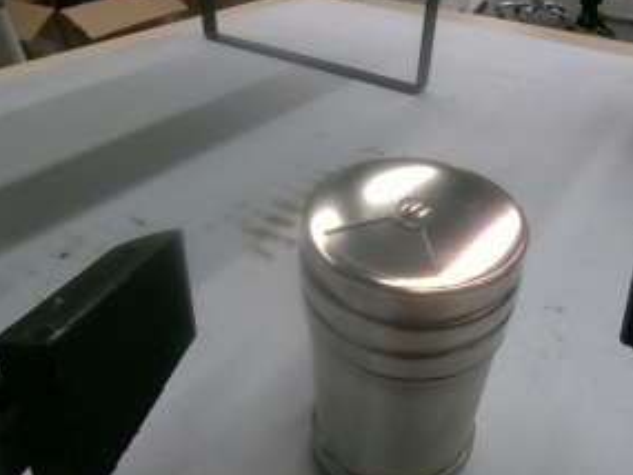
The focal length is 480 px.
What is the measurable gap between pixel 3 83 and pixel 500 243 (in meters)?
0.378

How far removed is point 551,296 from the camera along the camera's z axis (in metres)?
0.175

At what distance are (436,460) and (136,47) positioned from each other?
403 millimetres

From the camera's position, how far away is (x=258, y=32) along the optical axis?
0.441 metres

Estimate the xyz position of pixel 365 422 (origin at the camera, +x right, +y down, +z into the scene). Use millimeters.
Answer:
(10, 38, 97)

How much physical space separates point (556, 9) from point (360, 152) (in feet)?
10.385

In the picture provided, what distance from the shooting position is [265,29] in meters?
0.446

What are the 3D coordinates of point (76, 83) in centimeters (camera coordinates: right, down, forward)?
(-16.5, -10.7, 34.7)

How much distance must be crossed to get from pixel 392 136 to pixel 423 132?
20mm

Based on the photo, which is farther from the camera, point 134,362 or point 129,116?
point 129,116

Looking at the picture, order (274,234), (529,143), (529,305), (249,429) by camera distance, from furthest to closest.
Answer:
(529,143) > (274,234) > (529,305) > (249,429)

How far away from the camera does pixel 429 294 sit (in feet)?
0.236

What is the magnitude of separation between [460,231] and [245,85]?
0.290 m

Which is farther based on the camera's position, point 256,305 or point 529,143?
point 529,143

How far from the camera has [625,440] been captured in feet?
0.427

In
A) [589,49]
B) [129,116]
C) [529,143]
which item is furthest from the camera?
[589,49]

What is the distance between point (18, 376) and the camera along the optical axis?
65 mm

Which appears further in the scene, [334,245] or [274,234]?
[274,234]

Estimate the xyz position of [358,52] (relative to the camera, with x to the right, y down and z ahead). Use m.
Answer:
(0.036, -0.154, 0.398)

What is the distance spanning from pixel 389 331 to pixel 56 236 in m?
0.180

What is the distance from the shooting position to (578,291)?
0.577 feet

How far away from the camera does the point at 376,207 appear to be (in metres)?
0.087

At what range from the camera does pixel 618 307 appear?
0.555 ft
